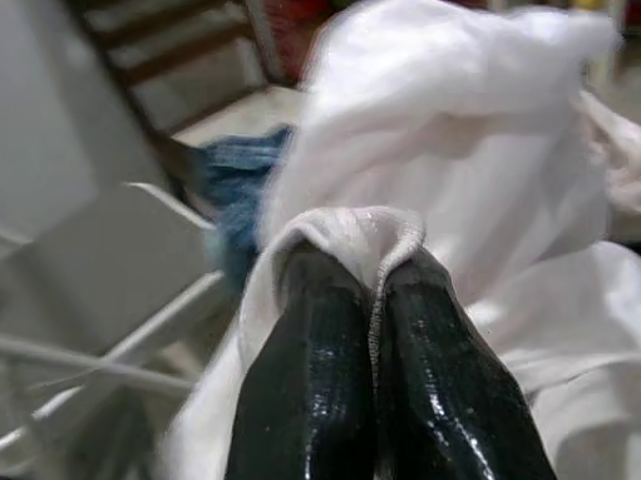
How much farther from the camera is pixel 181,307 than pixel 395,227? A rough figure will do. 24 inches
Quick one: depth of pixel 634,257? A rough figure will do. 11 inches
Compare the depth of pixel 378,153 and pixel 285,246. Which is farther? pixel 378,153
Need depth of pixel 202,287 from the camera. A rough figure will do. 28 inches
What depth would a depth sensor at the camera report for pixel 452,94? A rough figure will do. 9 inches
